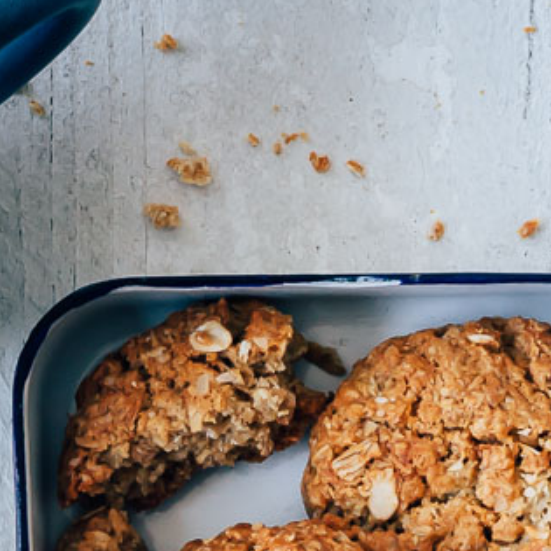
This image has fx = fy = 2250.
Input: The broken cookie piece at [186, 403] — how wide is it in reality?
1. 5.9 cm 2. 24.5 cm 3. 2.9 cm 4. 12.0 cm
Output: 3
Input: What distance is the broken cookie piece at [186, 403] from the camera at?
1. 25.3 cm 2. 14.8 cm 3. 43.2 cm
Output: 3
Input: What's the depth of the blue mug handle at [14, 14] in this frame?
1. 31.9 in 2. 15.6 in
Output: 2
